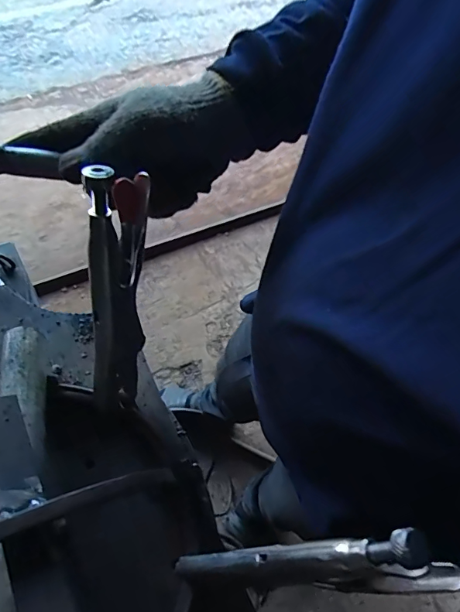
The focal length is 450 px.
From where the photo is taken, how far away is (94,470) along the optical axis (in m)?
0.329

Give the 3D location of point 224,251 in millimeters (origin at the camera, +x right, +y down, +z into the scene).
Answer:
(-19, -170, 1470)

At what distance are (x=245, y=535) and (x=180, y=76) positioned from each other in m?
2.159

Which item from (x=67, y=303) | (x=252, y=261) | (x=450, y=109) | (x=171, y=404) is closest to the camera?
(x=450, y=109)

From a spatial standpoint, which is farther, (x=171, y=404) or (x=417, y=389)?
(x=171, y=404)

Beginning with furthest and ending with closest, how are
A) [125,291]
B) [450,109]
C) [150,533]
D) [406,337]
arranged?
[150,533] > [125,291] > [406,337] > [450,109]

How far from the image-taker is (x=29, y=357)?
0.316 m

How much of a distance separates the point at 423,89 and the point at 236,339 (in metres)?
0.454

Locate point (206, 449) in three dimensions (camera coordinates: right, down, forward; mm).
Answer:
(-60, 362, 1106)

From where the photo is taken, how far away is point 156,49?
2417mm

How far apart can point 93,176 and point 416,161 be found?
0.493 feet

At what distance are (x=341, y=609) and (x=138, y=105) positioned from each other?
112.2 centimetres

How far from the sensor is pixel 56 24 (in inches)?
93.40

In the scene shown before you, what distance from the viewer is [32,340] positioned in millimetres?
327

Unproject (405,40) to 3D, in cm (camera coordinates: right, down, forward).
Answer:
(7.8, -11.8, 21.9)

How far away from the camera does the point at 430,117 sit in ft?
0.685

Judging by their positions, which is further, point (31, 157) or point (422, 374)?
point (31, 157)

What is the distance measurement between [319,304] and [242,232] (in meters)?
1.272

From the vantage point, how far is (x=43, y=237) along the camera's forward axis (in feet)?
4.825

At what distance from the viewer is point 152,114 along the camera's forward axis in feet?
0.987

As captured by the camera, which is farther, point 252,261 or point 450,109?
point 252,261

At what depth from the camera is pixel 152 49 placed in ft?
7.906

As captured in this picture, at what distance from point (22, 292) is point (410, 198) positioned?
0.666 metres
